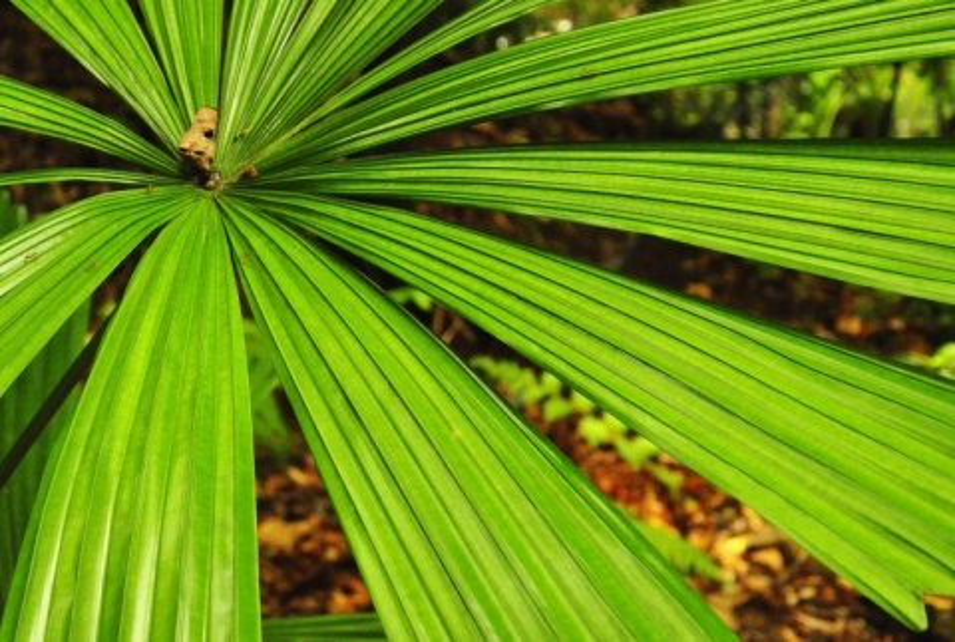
**Question:** How wide must the gripper open to fit around the dried leaf fragment seen at x=201, y=140?
**Answer:** roughly 0.020 m

**Question:** I'd like the distance from the camera to the dried leaf fragment seen at x=201, y=140.
**Answer:** roughly 0.910 m

